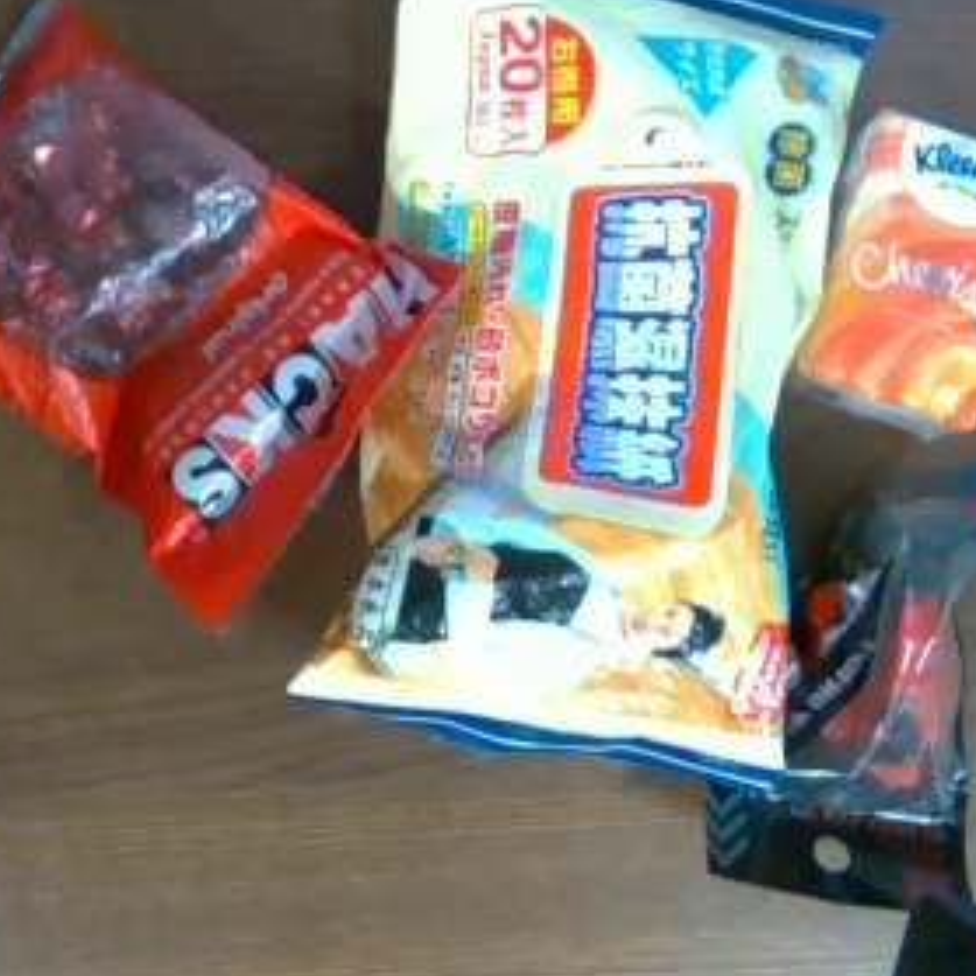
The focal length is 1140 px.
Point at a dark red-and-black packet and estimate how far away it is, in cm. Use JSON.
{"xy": [844, 837], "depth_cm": 31.9}
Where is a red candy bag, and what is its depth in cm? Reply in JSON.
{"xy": [99, 260], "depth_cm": 30.0}
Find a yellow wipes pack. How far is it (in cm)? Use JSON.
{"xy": [627, 85], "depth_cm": 29.5}
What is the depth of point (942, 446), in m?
0.329
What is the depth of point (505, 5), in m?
0.301
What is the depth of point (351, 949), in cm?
33.5
